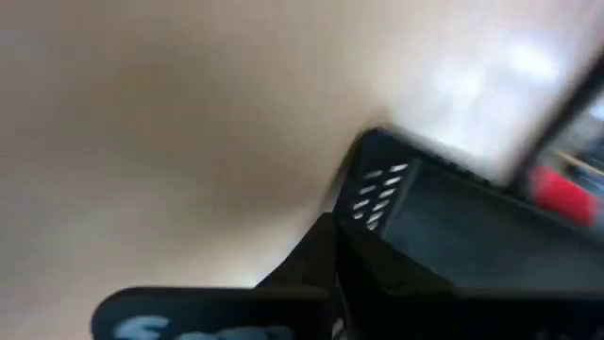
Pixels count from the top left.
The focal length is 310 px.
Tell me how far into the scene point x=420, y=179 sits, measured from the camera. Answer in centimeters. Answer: Somewhere near 14.6 cm.
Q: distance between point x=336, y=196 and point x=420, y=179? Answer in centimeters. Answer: It's about 4.2 cm.
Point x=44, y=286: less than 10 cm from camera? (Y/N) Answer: Y
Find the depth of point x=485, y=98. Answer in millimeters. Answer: Approximately 178 mm.
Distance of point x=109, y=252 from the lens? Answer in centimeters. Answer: The camera is 7.4 cm from point x=109, y=252.
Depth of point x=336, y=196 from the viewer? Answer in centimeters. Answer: Approximately 14.0 cm.
